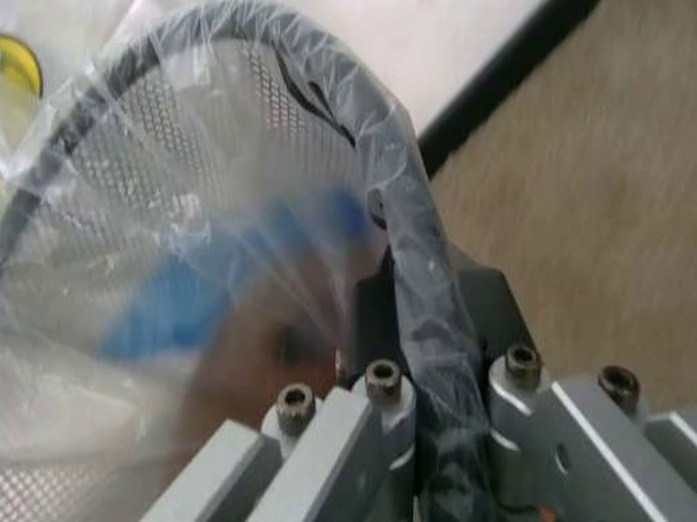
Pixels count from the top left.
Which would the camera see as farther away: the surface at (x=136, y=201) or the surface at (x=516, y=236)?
surface at (x=516, y=236)
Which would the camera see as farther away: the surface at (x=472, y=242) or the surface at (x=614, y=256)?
surface at (x=472, y=242)
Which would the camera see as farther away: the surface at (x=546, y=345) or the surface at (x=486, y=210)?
surface at (x=486, y=210)
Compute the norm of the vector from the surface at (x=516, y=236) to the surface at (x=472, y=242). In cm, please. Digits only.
4.8
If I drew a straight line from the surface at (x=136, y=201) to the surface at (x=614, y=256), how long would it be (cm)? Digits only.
38.7
